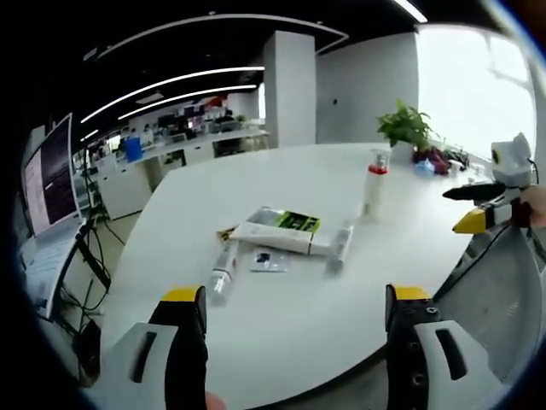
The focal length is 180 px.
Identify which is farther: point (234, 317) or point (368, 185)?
point (368, 185)

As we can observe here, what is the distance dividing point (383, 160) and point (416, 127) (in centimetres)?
75.5

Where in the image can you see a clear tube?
(224, 269)

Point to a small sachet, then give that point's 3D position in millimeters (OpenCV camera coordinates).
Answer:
(268, 262), at (-39, 90, 303)

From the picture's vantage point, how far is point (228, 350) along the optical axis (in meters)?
0.17

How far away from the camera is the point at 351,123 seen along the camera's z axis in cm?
272.9

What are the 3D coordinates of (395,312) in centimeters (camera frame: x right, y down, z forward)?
(5.4, 5.2, 7.1)

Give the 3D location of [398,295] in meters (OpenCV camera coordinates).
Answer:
(0.063, 0.050, 0.084)

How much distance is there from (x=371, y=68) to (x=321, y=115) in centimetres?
150.4

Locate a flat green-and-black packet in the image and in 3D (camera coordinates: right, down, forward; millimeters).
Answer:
(290, 223), at (-1, 28, 403)

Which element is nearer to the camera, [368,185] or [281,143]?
[368,185]

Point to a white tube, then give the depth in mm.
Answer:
[277, 242], 320 mm

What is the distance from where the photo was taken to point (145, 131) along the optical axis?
352.8 cm

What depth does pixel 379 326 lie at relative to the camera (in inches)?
7.30

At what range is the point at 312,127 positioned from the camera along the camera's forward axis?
284.9cm

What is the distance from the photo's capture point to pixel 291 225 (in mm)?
396

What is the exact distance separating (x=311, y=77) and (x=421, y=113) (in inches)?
88.61

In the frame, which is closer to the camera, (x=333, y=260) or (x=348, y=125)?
(x=333, y=260)

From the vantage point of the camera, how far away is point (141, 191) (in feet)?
6.21

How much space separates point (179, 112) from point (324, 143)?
13.248 ft

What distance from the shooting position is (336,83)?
2656 millimetres

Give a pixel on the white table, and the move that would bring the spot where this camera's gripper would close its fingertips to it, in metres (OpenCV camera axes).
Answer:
[281, 342], offset (-0.009, 0.113, 0.058)

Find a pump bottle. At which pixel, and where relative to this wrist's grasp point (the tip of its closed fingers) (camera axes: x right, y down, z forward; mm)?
(373, 183), offset (178, -109, 231)
